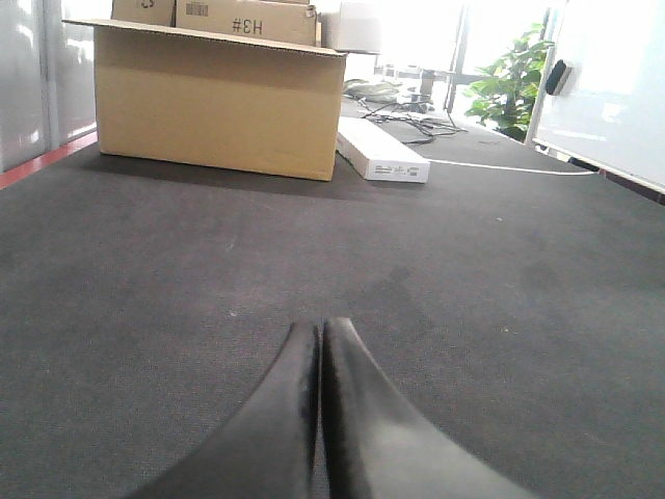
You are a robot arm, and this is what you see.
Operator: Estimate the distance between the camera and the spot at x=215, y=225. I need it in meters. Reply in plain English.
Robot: The spot at x=215, y=225 sits 0.703m from the camera.
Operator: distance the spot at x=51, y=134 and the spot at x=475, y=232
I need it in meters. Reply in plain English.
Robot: The real-world distance between the spot at x=51, y=134 and the spot at x=475, y=232 is approximately 0.828m.
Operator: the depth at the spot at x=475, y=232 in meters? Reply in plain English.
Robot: The camera is separated from the spot at x=475, y=232 by 0.812m.
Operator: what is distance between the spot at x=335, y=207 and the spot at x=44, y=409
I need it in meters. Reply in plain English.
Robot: A straight line from the spot at x=335, y=207 to the spot at x=44, y=409 would be 0.565m long.
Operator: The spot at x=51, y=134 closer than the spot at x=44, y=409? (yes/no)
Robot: no
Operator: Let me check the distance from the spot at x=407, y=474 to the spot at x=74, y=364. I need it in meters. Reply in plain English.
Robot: The estimated distance from the spot at x=74, y=364 to the spot at x=407, y=474 is 0.387m.
